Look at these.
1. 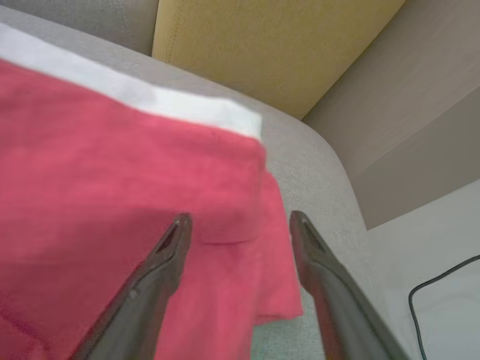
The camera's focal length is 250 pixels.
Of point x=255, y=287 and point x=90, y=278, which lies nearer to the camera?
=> point x=90, y=278
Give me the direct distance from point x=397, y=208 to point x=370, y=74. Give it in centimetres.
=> 27.2 cm
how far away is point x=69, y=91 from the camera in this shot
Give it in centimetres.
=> 20.8 cm
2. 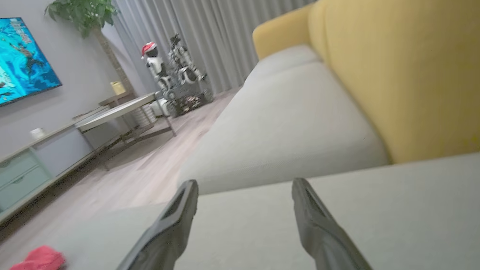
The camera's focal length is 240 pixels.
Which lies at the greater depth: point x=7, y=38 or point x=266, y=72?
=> point x=7, y=38
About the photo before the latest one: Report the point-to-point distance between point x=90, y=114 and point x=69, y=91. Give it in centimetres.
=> 3.1 cm
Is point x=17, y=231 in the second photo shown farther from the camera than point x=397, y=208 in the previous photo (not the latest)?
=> yes
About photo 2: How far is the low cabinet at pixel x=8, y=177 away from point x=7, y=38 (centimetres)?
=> 140.5 cm
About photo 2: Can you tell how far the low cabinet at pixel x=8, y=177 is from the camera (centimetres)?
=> 169.4 cm
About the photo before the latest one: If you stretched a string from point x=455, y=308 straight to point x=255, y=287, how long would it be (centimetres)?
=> 51.4 cm
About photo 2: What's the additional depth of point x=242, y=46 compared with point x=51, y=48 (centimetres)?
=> 93.7 cm
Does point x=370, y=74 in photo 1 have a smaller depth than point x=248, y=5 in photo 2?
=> yes
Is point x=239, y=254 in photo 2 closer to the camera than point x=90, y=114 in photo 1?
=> no
